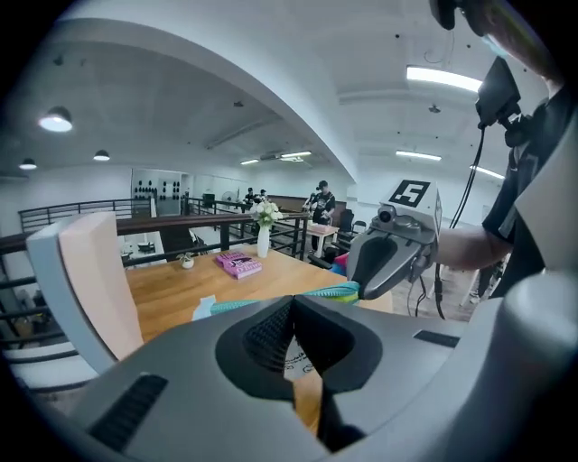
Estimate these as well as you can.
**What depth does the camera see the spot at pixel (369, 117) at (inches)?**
93.1in

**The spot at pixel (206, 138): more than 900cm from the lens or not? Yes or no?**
no

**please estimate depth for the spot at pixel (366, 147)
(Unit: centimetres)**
355.3cm

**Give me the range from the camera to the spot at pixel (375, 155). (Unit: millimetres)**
3814mm

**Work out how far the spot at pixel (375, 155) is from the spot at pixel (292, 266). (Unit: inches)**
194.3in

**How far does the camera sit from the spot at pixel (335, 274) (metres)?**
0.763m

